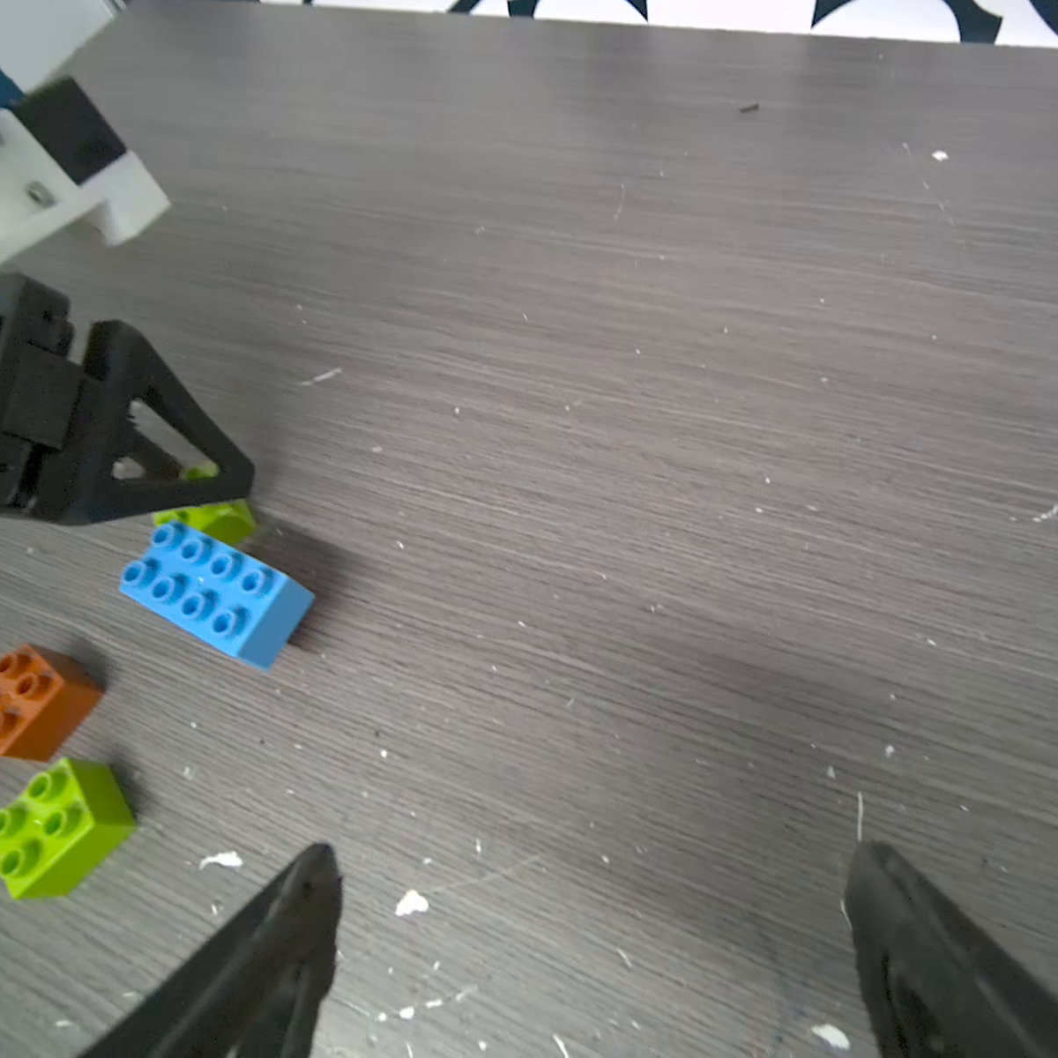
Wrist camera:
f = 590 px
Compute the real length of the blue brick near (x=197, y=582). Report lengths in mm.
68 mm

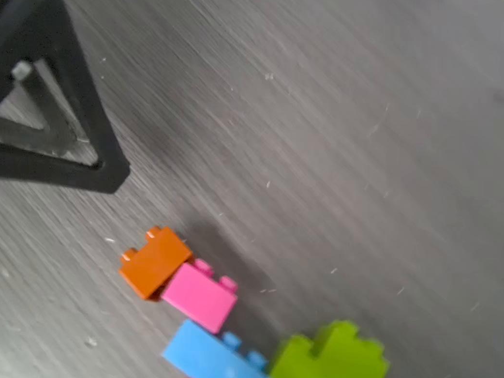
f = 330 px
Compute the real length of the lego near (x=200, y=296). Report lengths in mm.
32 mm

